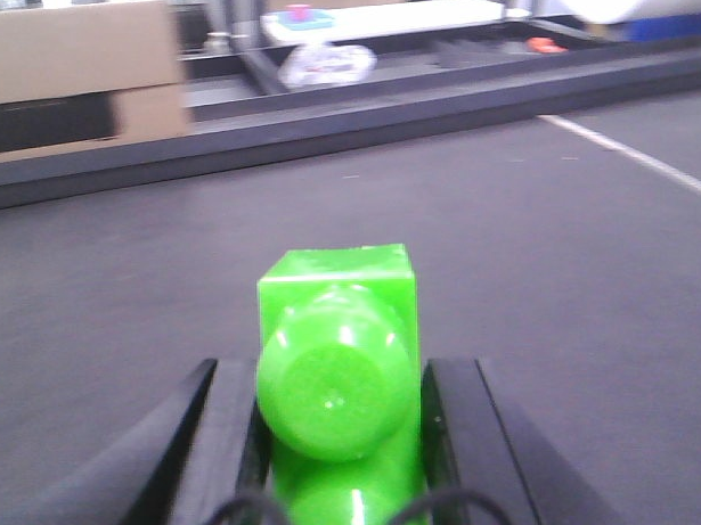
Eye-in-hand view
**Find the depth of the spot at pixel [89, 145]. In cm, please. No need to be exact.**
~92 centimeters.

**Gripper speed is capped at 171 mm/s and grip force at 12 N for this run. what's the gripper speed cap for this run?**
171 mm/s

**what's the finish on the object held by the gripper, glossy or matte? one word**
Glossy

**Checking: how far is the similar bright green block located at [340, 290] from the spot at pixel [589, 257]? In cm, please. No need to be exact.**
~73 centimeters.

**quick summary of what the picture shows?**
A gripper holds a shiny bright green object with a rounded front over a dark grey surface, with a cardboard box and some blurry clutter in the background.

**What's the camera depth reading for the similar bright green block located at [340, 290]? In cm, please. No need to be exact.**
~11 centimeters.

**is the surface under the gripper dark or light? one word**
Dark

